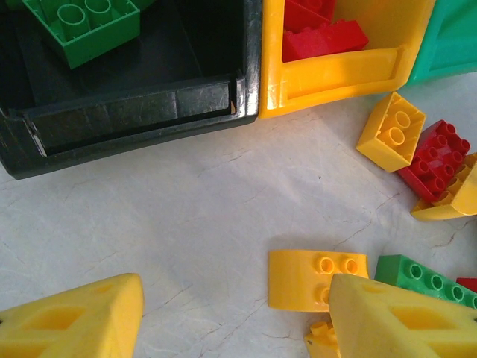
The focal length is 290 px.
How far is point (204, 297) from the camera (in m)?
0.157
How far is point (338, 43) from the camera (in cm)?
19.1
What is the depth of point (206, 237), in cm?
16.6
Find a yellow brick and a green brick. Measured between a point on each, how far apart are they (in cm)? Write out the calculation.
Yellow brick: pixel (390, 137), depth ~ 19.9 cm
Green brick: pixel (82, 29), depth ~ 15.5 cm
Difference across the image ~ 19.4 cm
Depth difference = 19.9 - 15.5 = 4.4 cm
Distance = sqrt(difference across the image**2 + depth difference**2) = sqrt(19.4**2 + 4.4**2) = 19.9 cm
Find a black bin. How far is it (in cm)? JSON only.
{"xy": [135, 97], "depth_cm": 13.0}
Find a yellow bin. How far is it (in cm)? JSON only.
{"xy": [303, 83], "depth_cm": 16.6}
